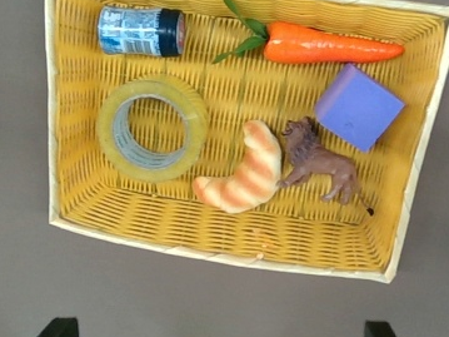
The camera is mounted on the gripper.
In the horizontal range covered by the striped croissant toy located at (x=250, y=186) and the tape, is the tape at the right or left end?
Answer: left
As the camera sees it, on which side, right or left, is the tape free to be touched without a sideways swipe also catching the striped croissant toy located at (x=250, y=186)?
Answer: left
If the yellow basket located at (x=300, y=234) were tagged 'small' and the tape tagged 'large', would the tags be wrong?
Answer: yes
